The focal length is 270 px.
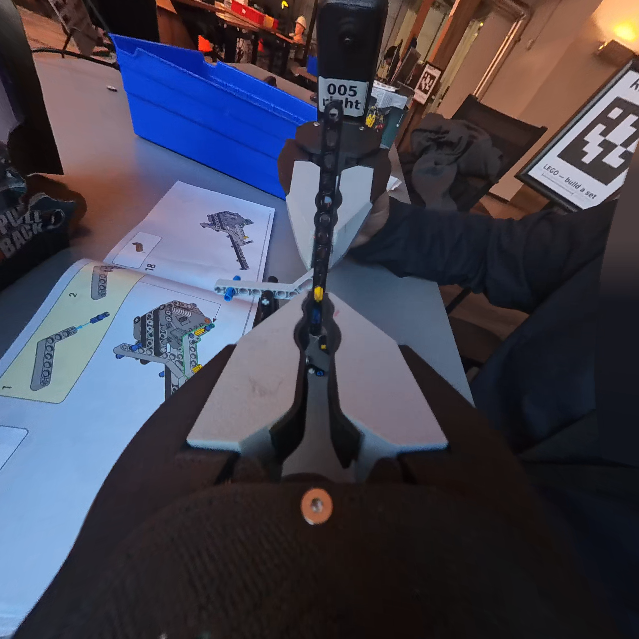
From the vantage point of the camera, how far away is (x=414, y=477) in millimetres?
58

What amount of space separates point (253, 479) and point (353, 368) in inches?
1.66

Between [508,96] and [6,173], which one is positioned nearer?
[6,173]

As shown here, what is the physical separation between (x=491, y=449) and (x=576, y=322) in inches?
11.19

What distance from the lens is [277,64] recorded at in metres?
4.205

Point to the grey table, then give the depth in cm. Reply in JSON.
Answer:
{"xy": [86, 138], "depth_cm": 34.1}

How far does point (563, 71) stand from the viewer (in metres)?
3.974

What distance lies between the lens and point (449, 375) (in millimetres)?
271

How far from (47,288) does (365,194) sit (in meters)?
0.237

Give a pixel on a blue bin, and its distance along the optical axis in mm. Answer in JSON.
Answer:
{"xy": [207, 114], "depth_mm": 350}

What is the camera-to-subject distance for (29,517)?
0.116m

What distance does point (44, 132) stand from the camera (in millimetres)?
242

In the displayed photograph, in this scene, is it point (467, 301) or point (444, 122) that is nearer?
point (444, 122)

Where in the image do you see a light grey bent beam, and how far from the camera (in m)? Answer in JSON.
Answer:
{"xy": [263, 289], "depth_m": 0.174}

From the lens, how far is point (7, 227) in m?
0.168

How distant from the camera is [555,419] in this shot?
0.805 feet

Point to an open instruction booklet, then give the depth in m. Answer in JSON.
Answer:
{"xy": [138, 311], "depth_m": 0.182}

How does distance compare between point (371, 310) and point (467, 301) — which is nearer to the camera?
point (371, 310)

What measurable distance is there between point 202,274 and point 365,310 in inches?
6.65

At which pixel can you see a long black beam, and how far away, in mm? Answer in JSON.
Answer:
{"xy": [326, 193], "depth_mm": 122}

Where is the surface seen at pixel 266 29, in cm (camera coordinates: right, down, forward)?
(-69.8, -383.7, 354.7)

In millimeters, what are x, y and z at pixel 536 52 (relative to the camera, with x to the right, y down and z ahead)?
(3597, -4422, 4434)
